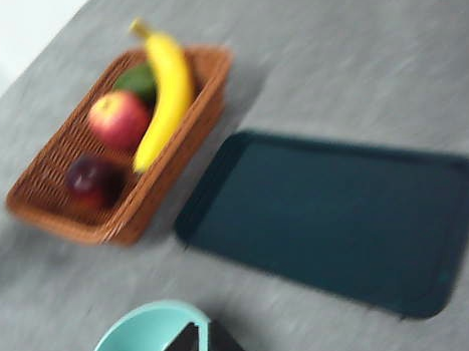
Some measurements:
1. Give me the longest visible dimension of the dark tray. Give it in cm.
About 27.2 centimeters.
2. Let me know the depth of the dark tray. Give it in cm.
About 42.0 centimeters.
